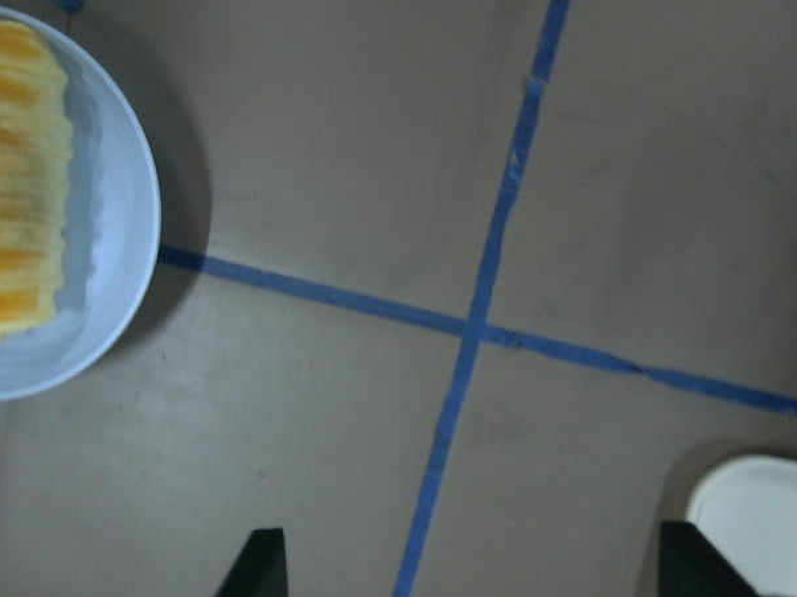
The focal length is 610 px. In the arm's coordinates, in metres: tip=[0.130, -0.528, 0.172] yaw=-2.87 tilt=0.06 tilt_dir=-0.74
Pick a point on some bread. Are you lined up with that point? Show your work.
Bread: pixel (33, 126)
Going straight down, the gripper lands at: (457, 404)
Offset right in the picture ≈ -0.201 m
Offset up in the picture ≈ 0.147 m
Picture right, in the arm's axes = (cos(yaw), sin(yaw)) = (cos(-2.87), sin(-2.87)) = (-0.963, -0.268)
Picture up, in the arm's axes = (-sin(yaw), cos(yaw)) = (0.268, -0.963)
Move = offset right × picture right + offset up × picture up = -0.201 × (-0.963, -0.268) + 0.147 × (0.268, -0.963) = (0.233, -0.088) m
New position = tip + move = (0.130, -0.528) + (0.233, -0.088) = (0.363, -0.616) m
Distance to move = √(0.233² + (-0.088)²) = 0.249 m
Lined up (within 0.02 m)? 0.249 ≥ 0.02, so no
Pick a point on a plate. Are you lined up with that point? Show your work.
Plate: pixel (113, 210)
Going straight down, the gripper lands at: (457, 404)
Offset right in the picture ≈ -0.180 m
Offset up in the picture ≈ 0.109 m
Picture right, in the arm's axes = (cos(yaw), sin(yaw)) = (cos(-2.87), sin(-2.87)) = (-0.963, -0.268)
Picture up, in the arm's axes = (-sin(yaw), cos(yaw)) = (0.268, -0.963)
Move = offset right × picture right + offset up × picture up = -0.180 × (-0.963, -0.268) + 0.109 × (0.268, -0.963) = (0.203, -0.057) m
New position = tip + move = (0.130, -0.528) + (0.203, -0.057) = (0.333, -0.585) m
Distance to move = √(0.203² + (-0.057)²) = 0.211 m
Lined up (within 0.02 m)? 0.211 ≥ 0.02, so no
